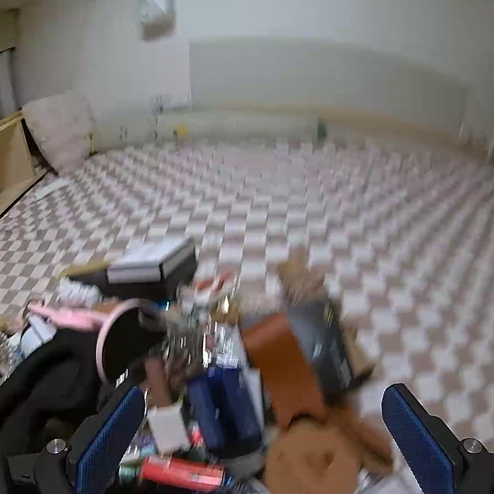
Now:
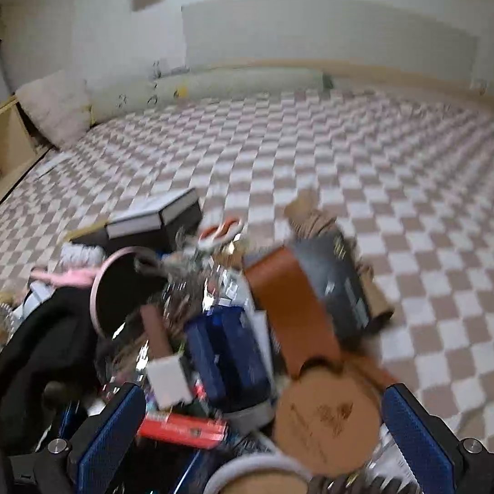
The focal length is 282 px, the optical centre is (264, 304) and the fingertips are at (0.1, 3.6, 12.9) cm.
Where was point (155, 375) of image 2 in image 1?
[157, 422]
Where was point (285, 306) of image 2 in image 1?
[277, 366]
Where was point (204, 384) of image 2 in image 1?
[203, 433]
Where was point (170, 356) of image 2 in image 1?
[170, 405]
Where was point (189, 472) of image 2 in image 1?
out of view
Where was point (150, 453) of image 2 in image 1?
out of view
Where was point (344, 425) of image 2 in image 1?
[327, 471]
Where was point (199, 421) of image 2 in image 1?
[198, 466]
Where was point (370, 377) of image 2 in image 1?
[350, 429]
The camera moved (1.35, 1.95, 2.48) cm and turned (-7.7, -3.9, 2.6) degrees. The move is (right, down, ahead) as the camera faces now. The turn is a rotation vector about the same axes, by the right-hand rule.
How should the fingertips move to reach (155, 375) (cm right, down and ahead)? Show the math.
In image 1: (157, 422)
Lens distortion: too large to triangulate
Estimated depth ~ 20.9 cm
Right of the camera ~ -8.7 cm
Down from the camera ~ 5.6 cm
Offset = (right, down, depth) - fingertips = (-8.7, 5.6, 20.9) - (0.1, 3.6, 12.9) = (-8.8, 2.0, 8.0) cm
Between the fingers? no
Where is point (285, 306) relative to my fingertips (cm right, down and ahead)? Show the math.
In image 1: (277, 366)
Lens distortion: too large to triangulate
Estimated depth ~ 22.6 cm
Right of the camera = (x - centre x) * depth / focal length = (285 - 264) * 22.6 / 282 = 1.7 cm
Down from the camera = (y - centre y) * depth / focal length = (306 - 304) * 22.6 / 282 = 0.2 cm
Offset = (right, down, depth) - fingertips = (1.7, 0.2, 22.6) - (0.1, 3.6, 12.9) = (1.6, -3.4, 9.7) cm
Between the fingers? no
